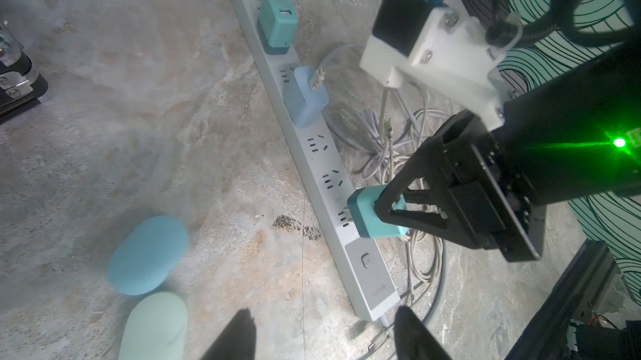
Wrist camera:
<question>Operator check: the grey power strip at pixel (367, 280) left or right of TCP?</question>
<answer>Right, judging by the image.</answer>
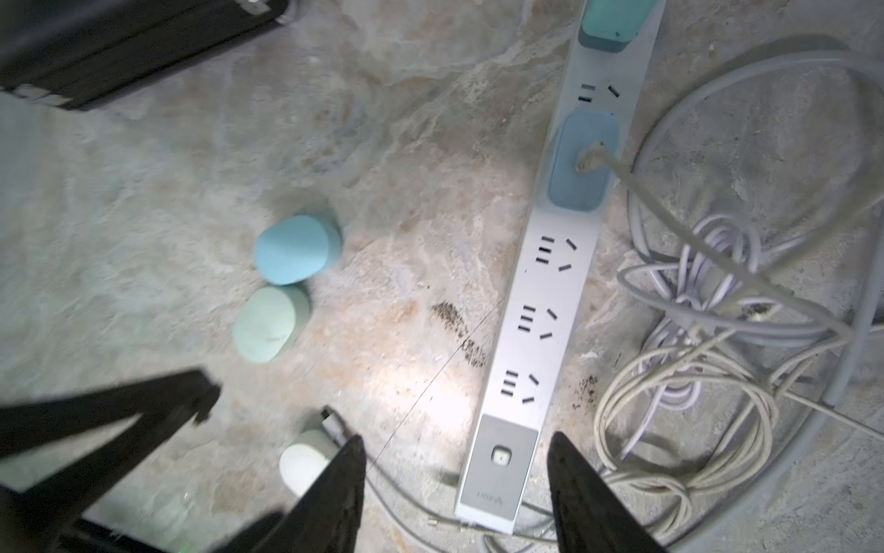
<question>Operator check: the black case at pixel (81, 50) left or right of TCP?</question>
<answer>Left, judging by the image.</answer>
